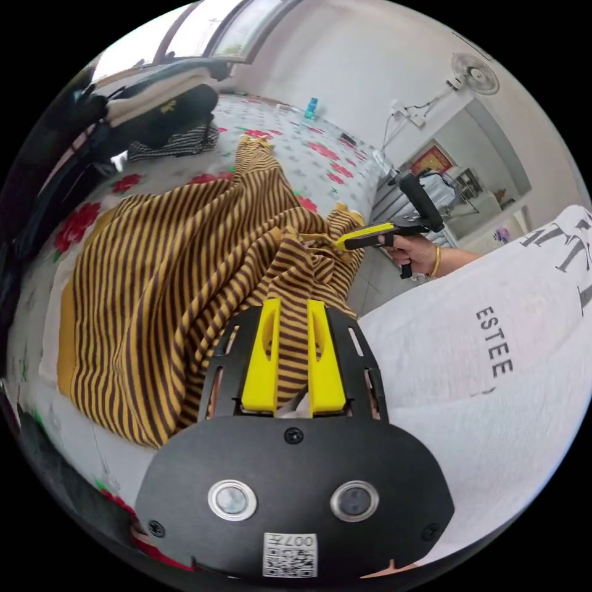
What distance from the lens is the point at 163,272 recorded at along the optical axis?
6.34 inches

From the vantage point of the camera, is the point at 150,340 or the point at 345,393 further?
the point at 150,340

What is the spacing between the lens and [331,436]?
4.5 cm

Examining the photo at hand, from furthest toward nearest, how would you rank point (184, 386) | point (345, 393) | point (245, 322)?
1. point (184, 386)
2. point (245, 322)
3. point (345, 393)

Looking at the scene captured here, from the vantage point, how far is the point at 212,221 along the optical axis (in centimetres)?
21.8

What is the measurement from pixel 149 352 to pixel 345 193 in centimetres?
60.9

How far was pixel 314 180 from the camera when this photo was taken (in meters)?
0.437

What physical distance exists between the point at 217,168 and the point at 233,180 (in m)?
0.078

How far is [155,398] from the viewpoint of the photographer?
0.118 m

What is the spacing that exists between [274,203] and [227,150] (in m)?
0.288

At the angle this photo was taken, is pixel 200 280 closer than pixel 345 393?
No

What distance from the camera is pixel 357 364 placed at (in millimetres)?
76

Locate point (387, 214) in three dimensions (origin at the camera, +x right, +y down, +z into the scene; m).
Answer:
(0.871, -0.826, 1.422)

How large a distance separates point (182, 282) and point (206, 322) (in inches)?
2.43

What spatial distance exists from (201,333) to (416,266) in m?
0.361

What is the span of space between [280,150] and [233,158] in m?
0.202

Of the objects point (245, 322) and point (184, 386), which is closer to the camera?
point (245, 322)

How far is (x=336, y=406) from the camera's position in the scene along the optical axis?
0.060 metres

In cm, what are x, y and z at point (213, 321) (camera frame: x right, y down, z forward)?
(-8.8, 2.2, 16.9)

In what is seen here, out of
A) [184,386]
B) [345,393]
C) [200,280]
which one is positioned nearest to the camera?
[345,393]

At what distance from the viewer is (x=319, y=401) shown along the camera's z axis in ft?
0.202

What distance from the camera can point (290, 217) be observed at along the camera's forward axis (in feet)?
0.868

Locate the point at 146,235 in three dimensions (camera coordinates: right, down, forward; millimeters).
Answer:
(-210, -90, 177)
